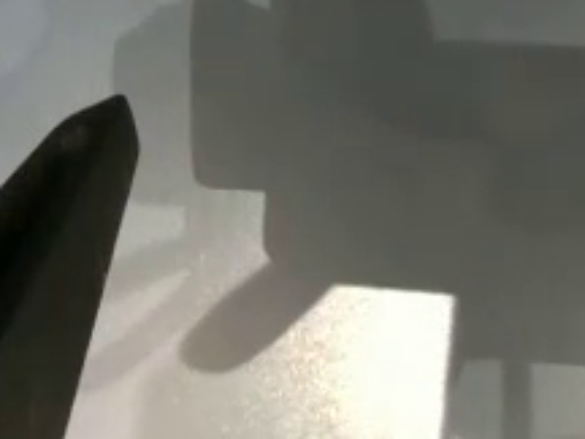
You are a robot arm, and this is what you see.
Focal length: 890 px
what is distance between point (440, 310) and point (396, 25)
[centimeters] My estimate is 5 cm.
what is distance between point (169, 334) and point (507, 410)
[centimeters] My estimate is 7 cm.
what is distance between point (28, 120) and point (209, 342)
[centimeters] My estimate is 5 cm.
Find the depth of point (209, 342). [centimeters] I'd estimate 18 cm.
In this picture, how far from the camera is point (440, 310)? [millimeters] Around 163 mm.
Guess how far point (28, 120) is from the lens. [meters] 0.18 m.
